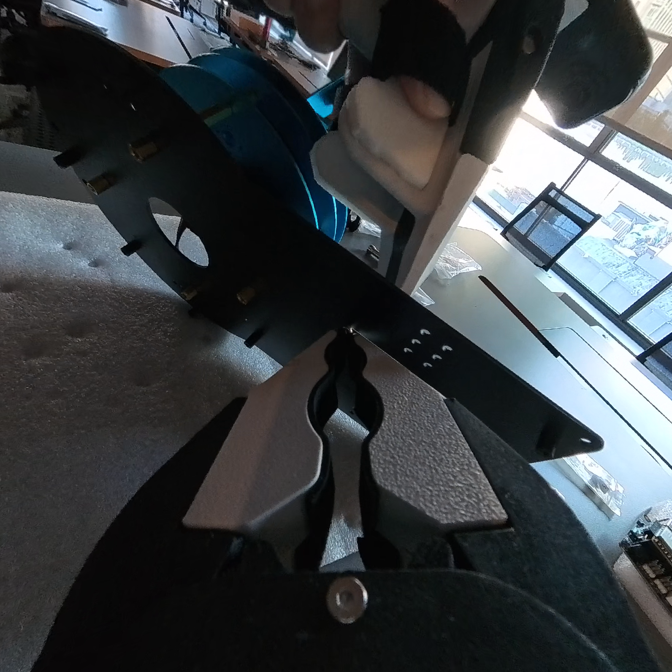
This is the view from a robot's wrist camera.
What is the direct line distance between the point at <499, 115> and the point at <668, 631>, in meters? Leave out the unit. 0.312
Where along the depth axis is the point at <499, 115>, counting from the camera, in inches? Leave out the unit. 5.0
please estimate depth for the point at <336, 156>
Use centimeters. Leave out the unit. 15.6
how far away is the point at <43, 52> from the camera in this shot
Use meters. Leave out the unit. 0.143
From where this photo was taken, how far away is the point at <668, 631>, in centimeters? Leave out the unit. 18.9
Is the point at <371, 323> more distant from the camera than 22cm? no
